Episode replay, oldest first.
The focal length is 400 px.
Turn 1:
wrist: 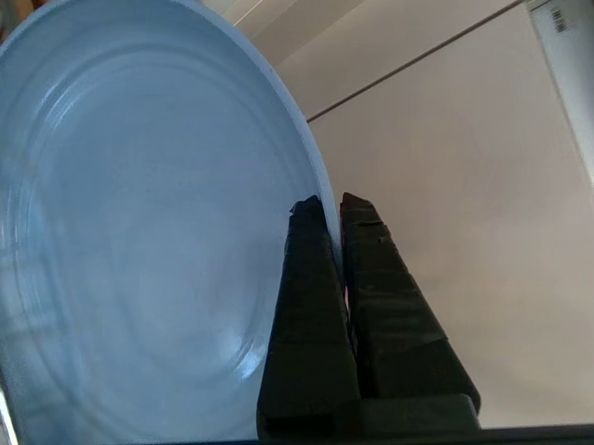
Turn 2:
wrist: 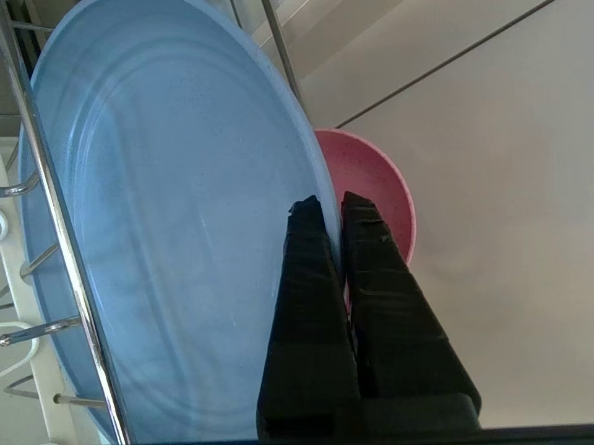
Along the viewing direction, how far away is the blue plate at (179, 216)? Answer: about 0.189 m
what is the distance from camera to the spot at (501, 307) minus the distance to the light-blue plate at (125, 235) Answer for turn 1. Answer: about 0.108 m
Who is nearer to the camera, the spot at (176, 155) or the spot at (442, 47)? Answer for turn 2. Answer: the spot at (176, 155)
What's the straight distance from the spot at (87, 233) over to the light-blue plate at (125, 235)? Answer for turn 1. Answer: about 0.021 m
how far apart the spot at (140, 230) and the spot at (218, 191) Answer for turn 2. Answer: about 0.057 m
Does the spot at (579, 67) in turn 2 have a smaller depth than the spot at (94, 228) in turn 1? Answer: no
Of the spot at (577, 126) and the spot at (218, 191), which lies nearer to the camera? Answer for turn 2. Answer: the spot at (218, 191)
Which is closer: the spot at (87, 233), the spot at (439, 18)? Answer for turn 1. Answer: the spot at (87, 233)
